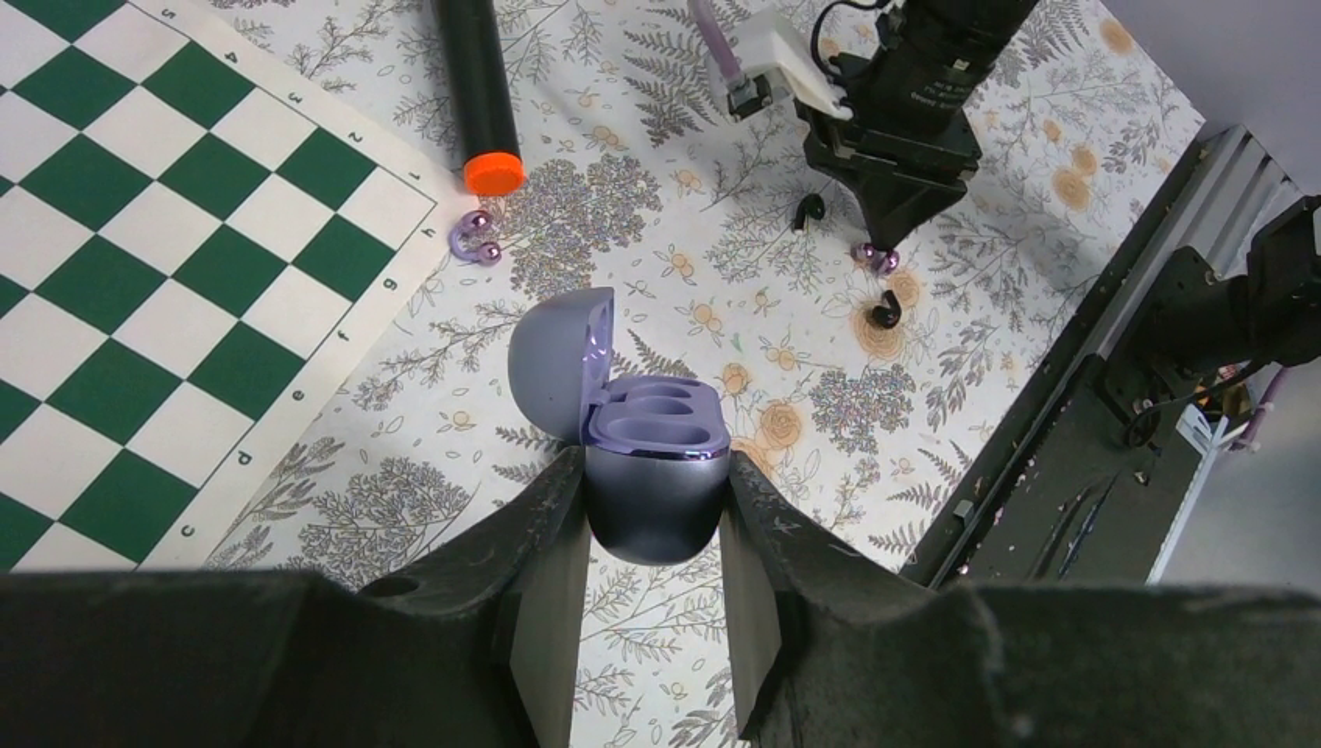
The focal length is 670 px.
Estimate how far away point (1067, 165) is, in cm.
57.0
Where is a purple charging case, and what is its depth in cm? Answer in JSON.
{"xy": [644, 421], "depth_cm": 12.5}
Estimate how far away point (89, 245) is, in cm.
31.2
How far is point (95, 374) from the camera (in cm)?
29.8
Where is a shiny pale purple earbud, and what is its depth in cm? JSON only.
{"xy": [474, 225], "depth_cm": 37.0}
